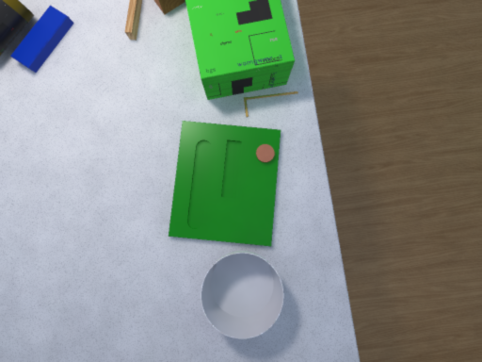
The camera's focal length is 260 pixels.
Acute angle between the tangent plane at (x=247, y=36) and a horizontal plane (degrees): 0
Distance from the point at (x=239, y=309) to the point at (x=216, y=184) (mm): 185
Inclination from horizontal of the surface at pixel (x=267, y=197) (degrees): 0
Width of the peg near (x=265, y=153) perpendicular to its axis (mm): 27
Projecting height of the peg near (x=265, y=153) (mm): 6
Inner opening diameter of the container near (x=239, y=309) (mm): 104
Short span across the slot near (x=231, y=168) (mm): 22
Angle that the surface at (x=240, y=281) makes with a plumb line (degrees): 90
